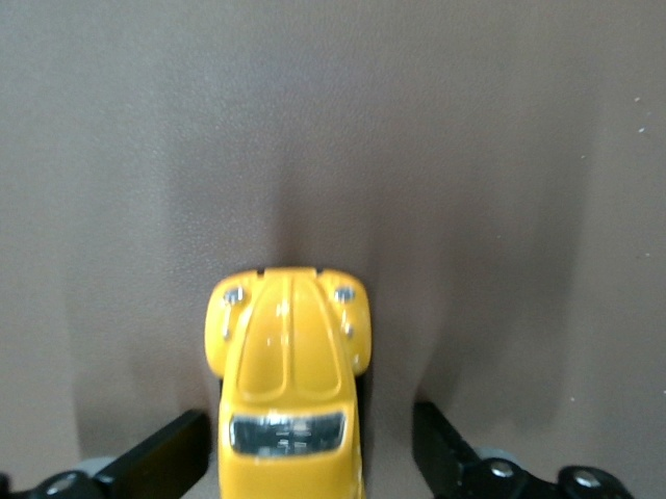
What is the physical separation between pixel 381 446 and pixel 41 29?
16.7 centimetres

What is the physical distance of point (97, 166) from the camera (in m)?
0.120

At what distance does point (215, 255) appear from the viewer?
0.414ft

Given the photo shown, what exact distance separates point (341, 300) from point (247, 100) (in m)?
0.066

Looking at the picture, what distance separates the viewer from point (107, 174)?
0.120 meters

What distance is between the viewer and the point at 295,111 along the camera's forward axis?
12.0cm

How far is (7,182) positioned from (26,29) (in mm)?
44

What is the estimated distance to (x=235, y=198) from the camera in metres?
0.124

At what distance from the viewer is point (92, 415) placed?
132 mm

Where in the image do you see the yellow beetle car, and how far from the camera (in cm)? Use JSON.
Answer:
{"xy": [288, 390], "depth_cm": 10.2}

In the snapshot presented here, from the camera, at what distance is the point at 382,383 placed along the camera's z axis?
0.137m

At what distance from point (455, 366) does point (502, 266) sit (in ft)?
0.123

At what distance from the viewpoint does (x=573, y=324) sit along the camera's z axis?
0.453ft

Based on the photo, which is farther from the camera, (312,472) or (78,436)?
(78,436)

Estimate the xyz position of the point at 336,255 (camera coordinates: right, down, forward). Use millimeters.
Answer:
(0, 0, 128)

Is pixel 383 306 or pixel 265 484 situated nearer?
pixel 265 484

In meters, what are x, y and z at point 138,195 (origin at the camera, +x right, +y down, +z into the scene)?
(-0.060, -0.018, 0.122)

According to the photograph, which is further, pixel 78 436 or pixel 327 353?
pixel 78 436
